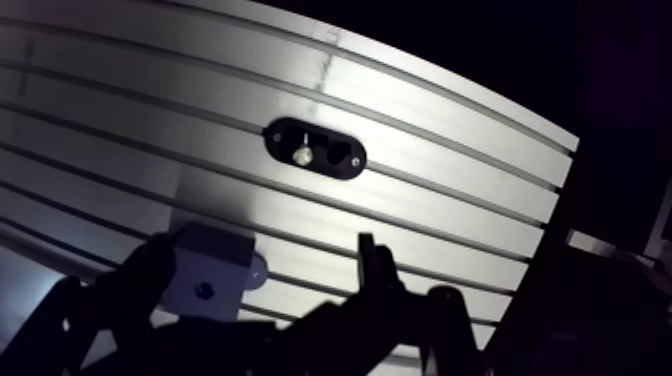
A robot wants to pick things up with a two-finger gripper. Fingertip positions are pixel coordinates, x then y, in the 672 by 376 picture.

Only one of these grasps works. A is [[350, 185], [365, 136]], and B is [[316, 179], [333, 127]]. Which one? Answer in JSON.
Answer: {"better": "B", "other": "slips"}

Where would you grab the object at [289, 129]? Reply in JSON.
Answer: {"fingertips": [[310, 178], [319, 123]]}

